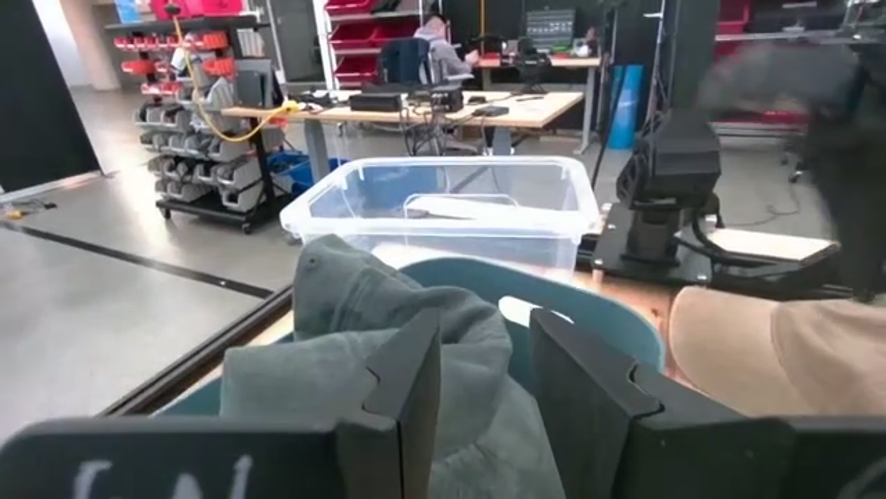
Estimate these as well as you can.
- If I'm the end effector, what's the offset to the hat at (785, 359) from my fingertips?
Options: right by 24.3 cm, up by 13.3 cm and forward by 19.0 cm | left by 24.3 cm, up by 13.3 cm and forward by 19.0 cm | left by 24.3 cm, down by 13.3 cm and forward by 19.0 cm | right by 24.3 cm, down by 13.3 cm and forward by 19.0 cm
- right by 24.3 cm, down by 13.3 cm and forward by 19.0 cm
